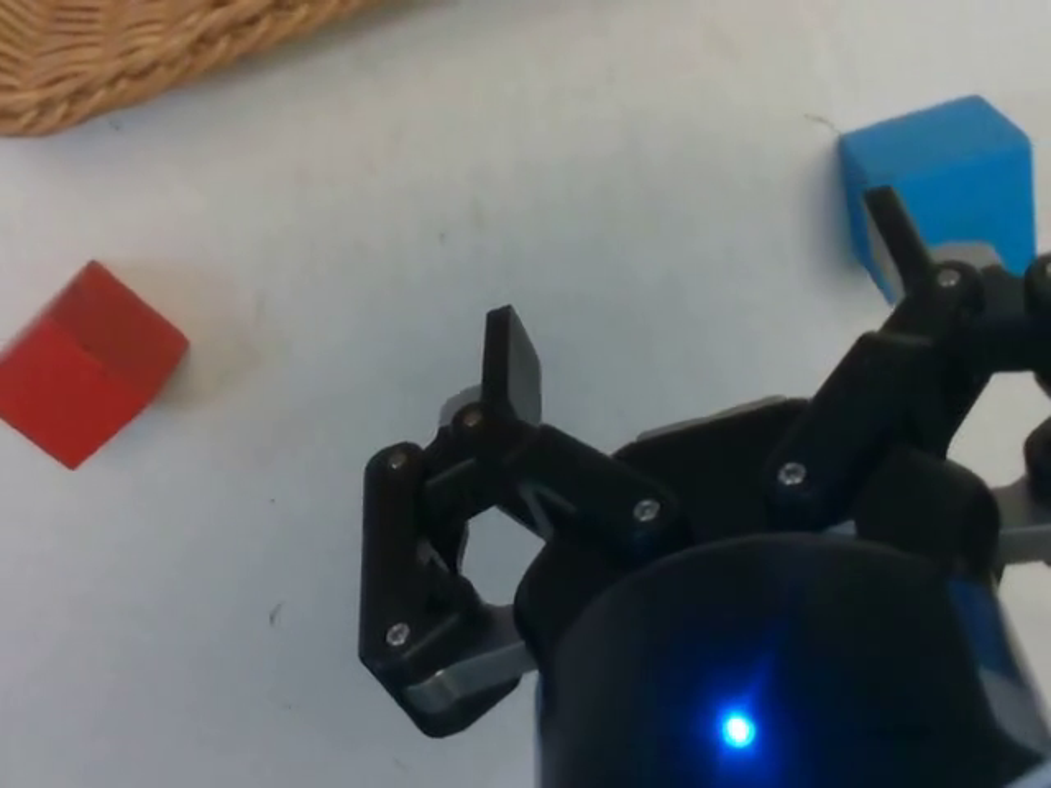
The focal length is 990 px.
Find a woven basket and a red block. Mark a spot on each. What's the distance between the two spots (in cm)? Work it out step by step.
Woven basket: at (115, 68), depth ~ 29.9 cm
Red block: at (82, 386), depth ~ 37.2 cm
Difference across the image ~ 10.2 cm
Depth difference = 37.2 - 29.9 = 7.3 cm
Total distance = sqrt(difference across the image**2 + depth difference**2) = sqrt(10.2**2 + 7.3**2) = 12.5 cm
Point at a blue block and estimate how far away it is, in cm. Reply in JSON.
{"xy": [936, 173], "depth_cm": 32.5}
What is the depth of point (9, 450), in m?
0.449
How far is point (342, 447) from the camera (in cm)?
44.6
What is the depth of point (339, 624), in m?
0.506
